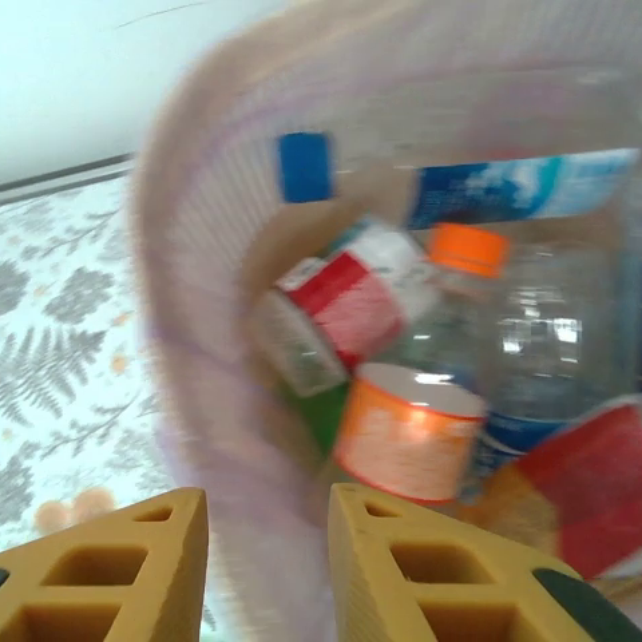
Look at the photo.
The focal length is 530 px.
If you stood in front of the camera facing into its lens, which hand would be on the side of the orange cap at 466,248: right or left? left
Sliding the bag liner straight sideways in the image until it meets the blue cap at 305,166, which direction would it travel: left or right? right
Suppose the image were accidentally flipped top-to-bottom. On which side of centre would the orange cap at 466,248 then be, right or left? right
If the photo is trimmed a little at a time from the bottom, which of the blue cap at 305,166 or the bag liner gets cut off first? the bag liner
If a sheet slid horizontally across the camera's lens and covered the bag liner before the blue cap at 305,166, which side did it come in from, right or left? left
